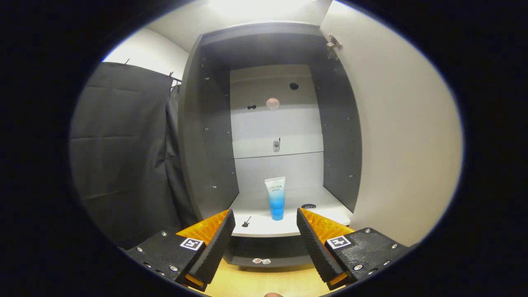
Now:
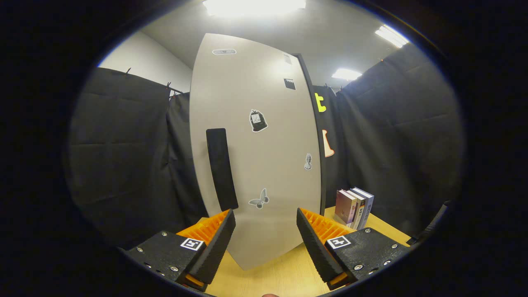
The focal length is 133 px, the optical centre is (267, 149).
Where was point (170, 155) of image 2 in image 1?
[168, 150]
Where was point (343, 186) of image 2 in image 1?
hidden
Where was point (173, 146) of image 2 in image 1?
[169, 142]
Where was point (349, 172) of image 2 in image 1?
hidden
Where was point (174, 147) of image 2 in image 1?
[169, 143]
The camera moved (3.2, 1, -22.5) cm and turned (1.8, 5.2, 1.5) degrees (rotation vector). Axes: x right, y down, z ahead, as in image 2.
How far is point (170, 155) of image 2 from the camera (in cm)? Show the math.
Match in image 1: (168, 150)
Lens distortion: too large to triangulate
Depth by eye ≈ 85.4 cm
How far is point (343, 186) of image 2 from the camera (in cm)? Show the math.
Match in image 1: hidden, so can't triangulate
Depth by eye ≈ 102.1 cm
